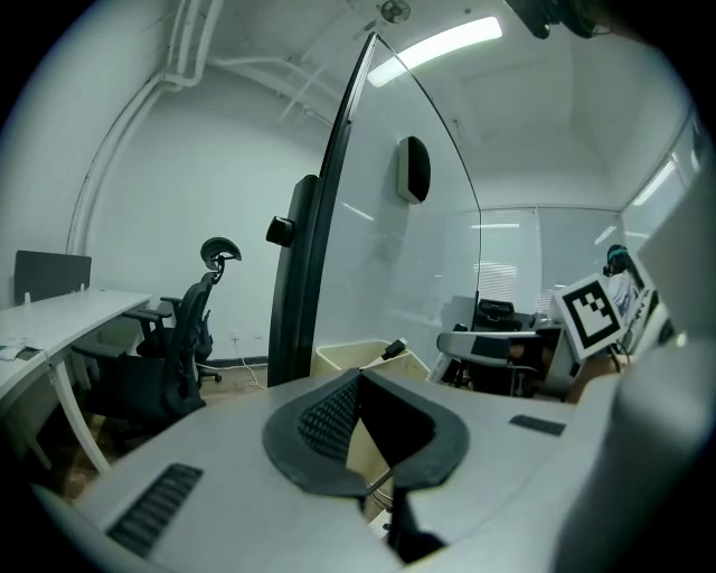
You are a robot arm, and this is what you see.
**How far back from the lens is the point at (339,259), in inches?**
7.2 inches

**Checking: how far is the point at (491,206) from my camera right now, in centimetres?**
192.9 centimetres

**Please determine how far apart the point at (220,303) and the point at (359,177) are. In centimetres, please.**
185.6 centimetres

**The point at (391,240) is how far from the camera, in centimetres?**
24.6 centimetres

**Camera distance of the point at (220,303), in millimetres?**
1408 millimetres

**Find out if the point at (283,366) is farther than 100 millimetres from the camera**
yes

